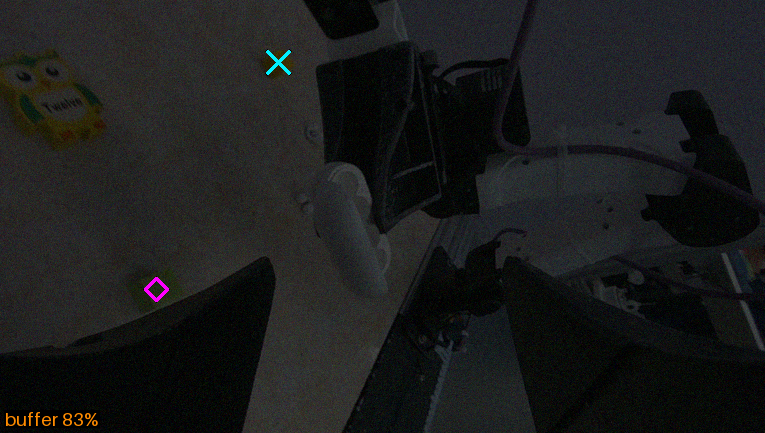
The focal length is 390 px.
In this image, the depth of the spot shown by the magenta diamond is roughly 29.8 cm.
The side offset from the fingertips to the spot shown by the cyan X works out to 14.0 cm left.
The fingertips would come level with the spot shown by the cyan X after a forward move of 38.1 cm.
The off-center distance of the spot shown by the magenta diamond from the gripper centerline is 17.9 cm left.
